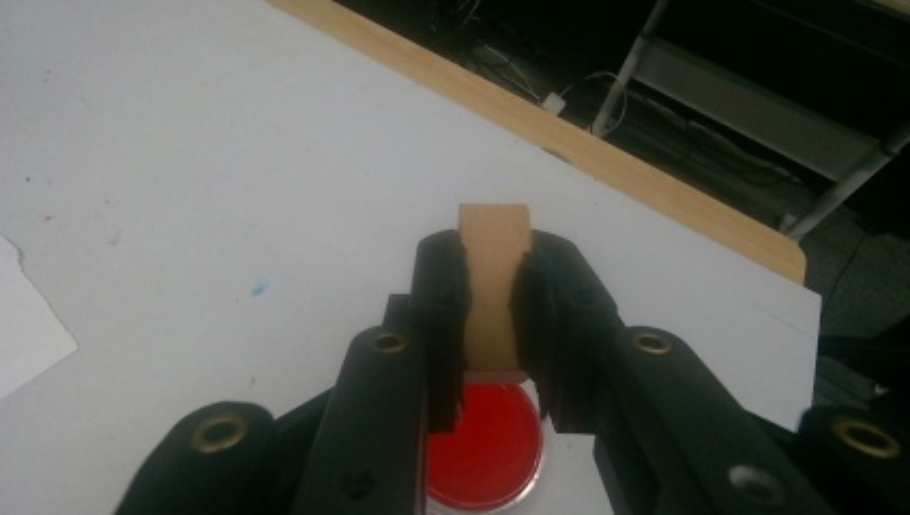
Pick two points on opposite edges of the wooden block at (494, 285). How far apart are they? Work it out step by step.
True size: about 3.8 cm
Opposite edges: (494, 204), (494, 380)
Apparent size = 380 - 204 = 176 px
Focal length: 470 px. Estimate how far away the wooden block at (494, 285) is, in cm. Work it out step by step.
Distance from the camera = focal length * true size / apparent size = 470 * 3.8 / 176 = 10.1 cm
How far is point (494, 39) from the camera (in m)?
1.840
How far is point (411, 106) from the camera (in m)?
0.435
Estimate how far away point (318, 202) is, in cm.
33.6
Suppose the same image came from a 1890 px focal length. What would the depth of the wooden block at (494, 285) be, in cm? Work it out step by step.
Distance from the camera = focal length * true size / apparent size = 1890 * 3.8 / 176 = 40.8 cm
